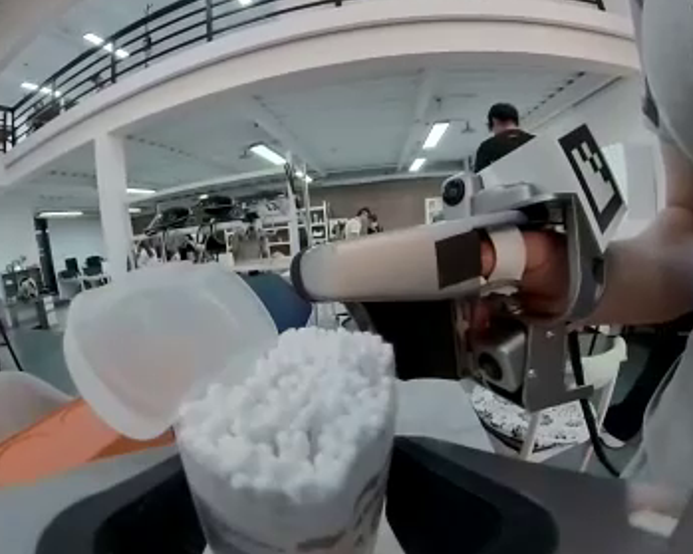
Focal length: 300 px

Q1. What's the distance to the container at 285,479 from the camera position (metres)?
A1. Approximately 0.06 metres.

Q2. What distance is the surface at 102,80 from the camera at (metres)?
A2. Approximately 2.53 metres.

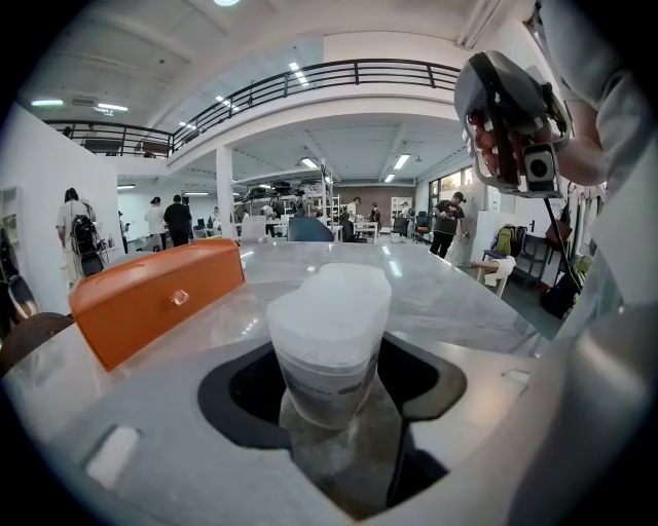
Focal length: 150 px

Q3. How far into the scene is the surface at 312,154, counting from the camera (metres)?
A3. That's 3.92 metres.

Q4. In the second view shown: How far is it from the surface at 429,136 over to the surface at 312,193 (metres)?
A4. My estimate is 2.94 metres.

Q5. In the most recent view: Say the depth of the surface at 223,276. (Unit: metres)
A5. It's about 0.21 metres away.

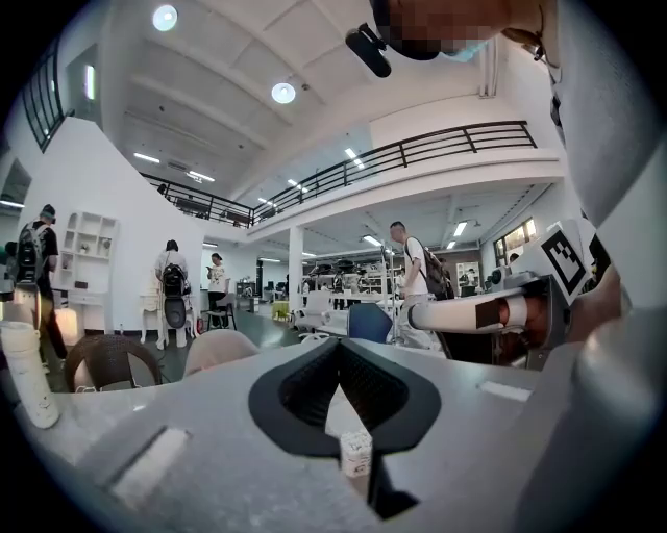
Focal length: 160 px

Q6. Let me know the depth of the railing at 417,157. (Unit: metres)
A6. The camera is 2.45 metres from the railing at 417,157.

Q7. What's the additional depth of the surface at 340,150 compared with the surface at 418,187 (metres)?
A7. About 2.93 metres further away.

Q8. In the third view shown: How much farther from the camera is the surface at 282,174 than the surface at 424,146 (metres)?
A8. It's 3.79 metres deeper.

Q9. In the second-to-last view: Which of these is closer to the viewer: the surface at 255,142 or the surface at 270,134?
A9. I'd say the surface at 270,134.

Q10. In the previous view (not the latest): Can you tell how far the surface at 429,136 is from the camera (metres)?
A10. Roughly 2.54 metres.

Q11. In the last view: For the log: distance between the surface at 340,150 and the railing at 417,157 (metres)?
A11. Straight line: 3.72 metres.

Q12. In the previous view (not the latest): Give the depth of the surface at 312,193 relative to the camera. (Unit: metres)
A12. The depth is 2.37 metres.

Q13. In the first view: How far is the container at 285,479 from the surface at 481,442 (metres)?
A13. It's about 0.40 metres.

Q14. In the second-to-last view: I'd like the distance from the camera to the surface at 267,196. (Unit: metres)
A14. The depth is 2.54 metres.

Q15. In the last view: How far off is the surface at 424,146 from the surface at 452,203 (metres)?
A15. Straight line: 1.24 metres.

